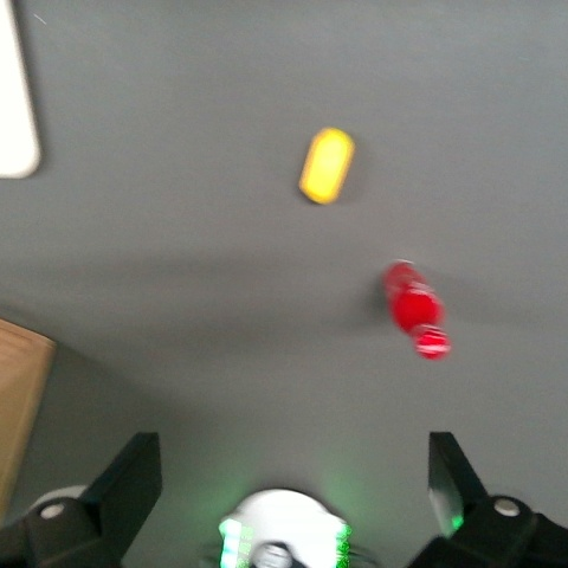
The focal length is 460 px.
The small glossy all-red coke bottle at x=415, y=307 - right of the hand or not?
yes
The small glossy all-red coke bottle at x=415, y=307 — how far ahead of the fingertips along the approach axis in cm?
About 31.0 cm, forward only.
